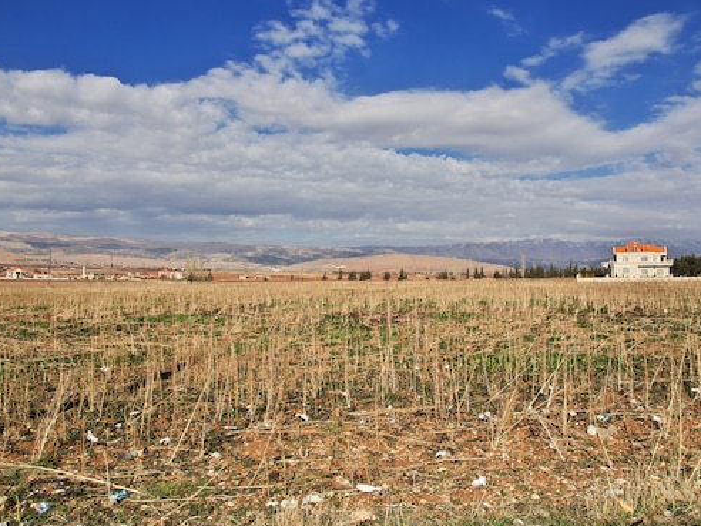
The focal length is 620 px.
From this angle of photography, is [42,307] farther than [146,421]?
Yes

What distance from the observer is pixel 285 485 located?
19.0 ft

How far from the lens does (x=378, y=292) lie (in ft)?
108

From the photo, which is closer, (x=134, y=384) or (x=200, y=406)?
(x=200, y=406)

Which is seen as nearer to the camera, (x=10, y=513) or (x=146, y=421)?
(x=10, y=513)

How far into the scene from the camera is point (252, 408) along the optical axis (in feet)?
27.9

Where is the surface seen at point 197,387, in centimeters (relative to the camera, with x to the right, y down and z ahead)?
(-245, 199, 998)

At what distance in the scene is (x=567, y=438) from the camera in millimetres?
6935

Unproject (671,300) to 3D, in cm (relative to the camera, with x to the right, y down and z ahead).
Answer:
(1204, 140, 2291)

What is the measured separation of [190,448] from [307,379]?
11.8ft

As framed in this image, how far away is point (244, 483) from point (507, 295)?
22017mm

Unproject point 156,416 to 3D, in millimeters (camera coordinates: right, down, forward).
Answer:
(-2588, 2050, 8304)

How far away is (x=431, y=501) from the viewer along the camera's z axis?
5.41 metres

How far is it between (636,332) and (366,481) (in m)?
11.1

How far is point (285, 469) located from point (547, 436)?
2990 mm

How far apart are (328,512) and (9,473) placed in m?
3.35

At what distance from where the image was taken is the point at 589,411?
24.8ft

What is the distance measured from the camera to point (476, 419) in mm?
7873

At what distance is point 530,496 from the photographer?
5448mm

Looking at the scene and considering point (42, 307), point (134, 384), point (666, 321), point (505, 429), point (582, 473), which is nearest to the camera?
point (582, 473)

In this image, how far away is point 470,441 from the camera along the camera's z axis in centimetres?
702

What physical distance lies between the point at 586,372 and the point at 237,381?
229 inches

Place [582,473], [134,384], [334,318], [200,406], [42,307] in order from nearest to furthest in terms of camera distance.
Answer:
1. [582,473]
2. [200,406]
3. [134,384]
4. [334,318]
5. [42,307]
